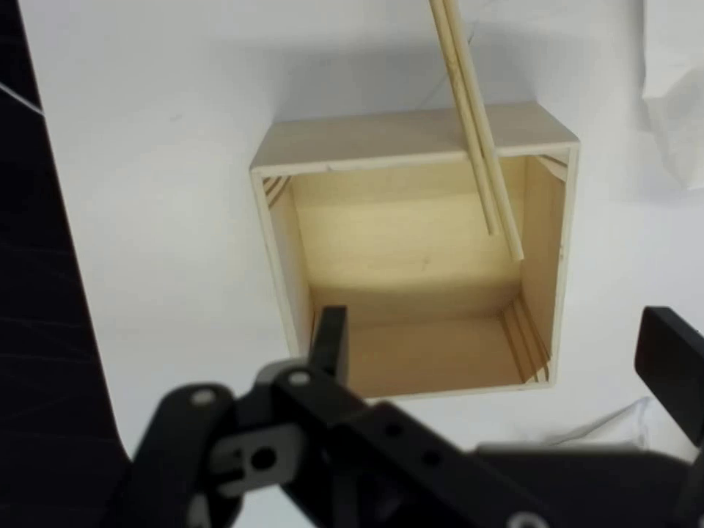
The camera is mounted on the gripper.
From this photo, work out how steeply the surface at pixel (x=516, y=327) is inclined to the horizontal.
Approximately 86°

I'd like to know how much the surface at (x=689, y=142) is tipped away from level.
Approximately 78°

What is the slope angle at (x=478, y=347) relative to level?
Approximately 89°

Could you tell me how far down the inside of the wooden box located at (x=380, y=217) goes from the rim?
Approximately 0.061 meters

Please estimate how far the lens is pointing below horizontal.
Approximately 59°

